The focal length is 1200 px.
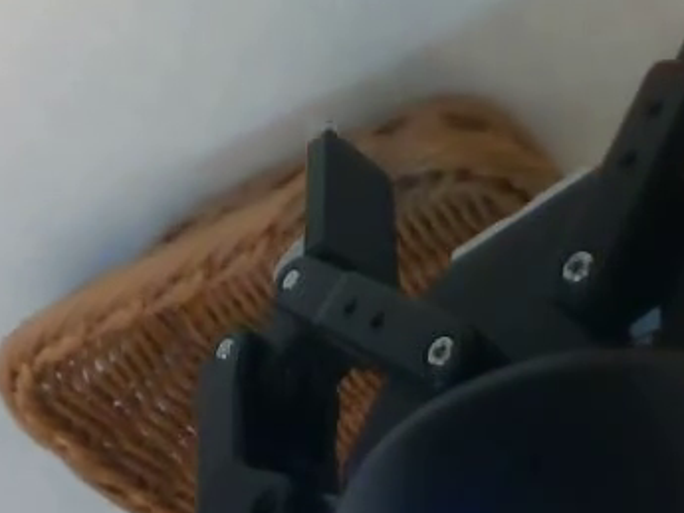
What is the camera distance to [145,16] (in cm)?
34.9

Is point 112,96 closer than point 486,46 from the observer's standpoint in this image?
No

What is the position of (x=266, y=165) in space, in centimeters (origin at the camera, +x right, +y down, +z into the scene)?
(-2.4, -2.9, 38.2)

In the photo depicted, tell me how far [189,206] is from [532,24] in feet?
0.436

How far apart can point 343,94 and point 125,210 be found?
0.306 ft

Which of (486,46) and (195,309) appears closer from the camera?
(486,46)

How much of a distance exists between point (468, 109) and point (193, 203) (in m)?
0.104

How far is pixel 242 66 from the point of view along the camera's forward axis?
35.6 cm

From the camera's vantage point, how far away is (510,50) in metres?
0.338

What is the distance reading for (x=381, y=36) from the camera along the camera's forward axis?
0.342 m

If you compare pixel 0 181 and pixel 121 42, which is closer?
pixel 121 42

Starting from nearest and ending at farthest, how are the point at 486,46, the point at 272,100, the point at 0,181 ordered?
the point at 486,46, the point at 272,100, the point at 0,181

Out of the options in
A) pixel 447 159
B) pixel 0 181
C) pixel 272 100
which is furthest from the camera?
pixel 0 181

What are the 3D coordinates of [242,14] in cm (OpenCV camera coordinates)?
(-2.8, -6.9, 34.3)

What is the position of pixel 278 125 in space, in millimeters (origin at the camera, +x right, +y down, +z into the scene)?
(-20, -40, 370)

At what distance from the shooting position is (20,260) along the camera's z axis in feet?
1.411

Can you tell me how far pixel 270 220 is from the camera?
31.0 cm

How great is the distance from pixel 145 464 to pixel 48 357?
0.068m

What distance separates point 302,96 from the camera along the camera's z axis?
0.361 meters

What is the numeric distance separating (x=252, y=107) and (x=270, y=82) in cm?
1.2

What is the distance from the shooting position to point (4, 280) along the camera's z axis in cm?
43.9

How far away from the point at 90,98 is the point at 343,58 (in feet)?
0.271

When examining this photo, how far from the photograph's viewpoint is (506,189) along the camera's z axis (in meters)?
0.293
